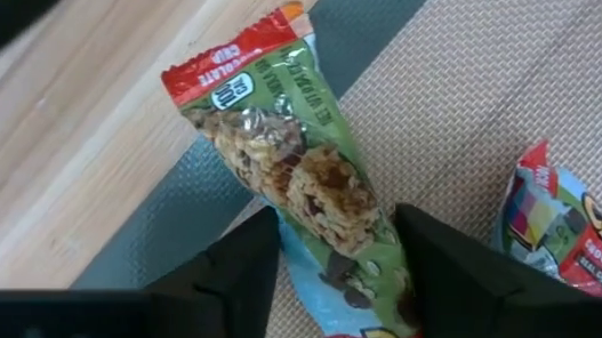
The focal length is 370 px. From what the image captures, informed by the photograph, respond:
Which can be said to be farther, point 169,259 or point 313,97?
point 169,259

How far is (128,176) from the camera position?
110 millimetres

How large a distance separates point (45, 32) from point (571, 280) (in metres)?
0.160

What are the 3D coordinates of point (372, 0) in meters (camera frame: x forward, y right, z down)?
(0.104, 0.021, -0.048)

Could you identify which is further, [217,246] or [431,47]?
[431,47]

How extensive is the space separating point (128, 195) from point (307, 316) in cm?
6.5

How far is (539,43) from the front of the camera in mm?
103

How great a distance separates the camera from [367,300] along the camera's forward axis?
0.087 m

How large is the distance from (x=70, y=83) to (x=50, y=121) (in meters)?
0.013

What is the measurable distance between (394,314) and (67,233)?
0.317 ft

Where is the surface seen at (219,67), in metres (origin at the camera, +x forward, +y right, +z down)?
(0.091, -0.020, -0.025)

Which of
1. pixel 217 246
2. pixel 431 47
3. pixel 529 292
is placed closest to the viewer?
pixel 529 292

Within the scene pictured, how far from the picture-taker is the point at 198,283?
2.48 inches

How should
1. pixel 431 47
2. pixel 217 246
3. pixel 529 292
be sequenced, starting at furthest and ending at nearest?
pixel 431 47 > pixel 217 246 > pixel 529 292

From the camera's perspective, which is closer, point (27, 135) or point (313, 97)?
point (313, 97)

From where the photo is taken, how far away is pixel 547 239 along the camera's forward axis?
0.300 ft

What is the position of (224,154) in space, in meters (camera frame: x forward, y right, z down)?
(0.090, -0.019, -0.003)

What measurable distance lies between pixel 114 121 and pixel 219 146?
4.2 cm

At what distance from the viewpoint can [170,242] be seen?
111mm

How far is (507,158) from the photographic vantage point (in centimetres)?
10.7

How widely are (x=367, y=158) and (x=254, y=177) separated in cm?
3.6

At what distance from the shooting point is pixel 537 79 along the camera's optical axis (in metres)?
0.103

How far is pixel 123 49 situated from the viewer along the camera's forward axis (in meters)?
0.109
